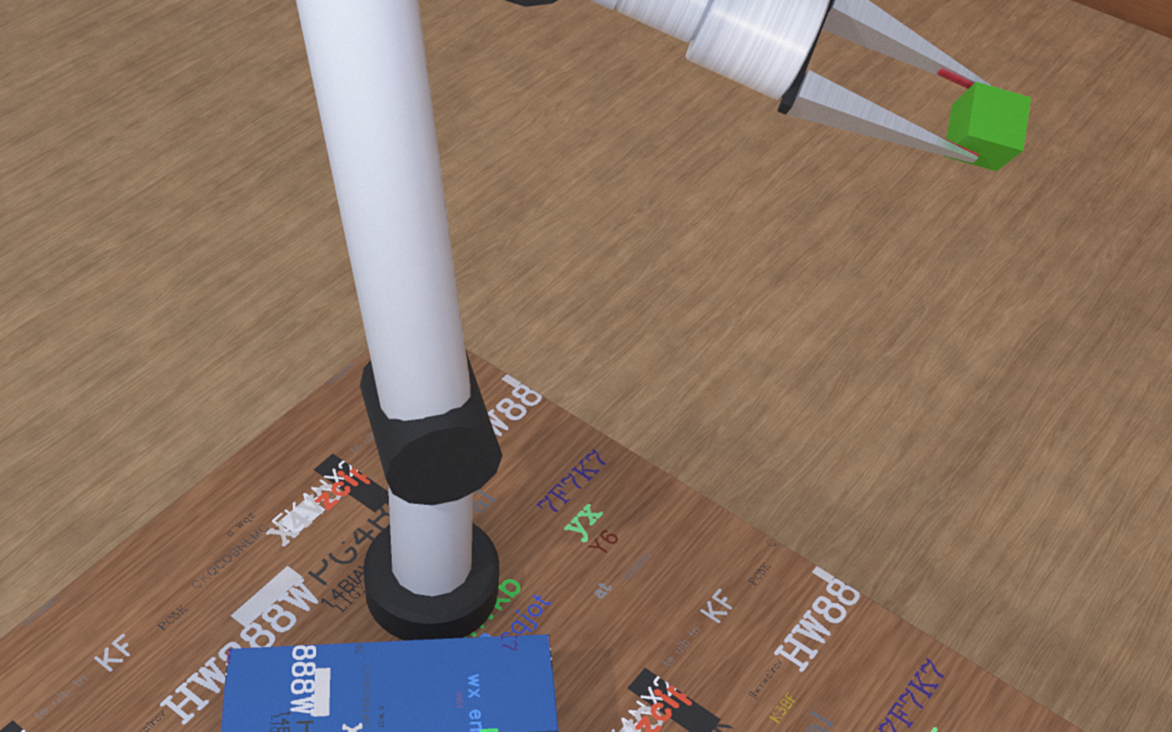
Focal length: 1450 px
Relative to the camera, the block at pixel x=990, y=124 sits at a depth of 0.85 metres.
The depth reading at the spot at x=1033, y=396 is 2.12 metres.
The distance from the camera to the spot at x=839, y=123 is 0.85 metres.
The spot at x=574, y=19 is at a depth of 2.71 metres.
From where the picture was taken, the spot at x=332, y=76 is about 0.68 metres away.
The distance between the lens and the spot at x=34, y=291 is 2.12 metres.
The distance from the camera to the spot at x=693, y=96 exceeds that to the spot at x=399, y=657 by 1.65 metres.
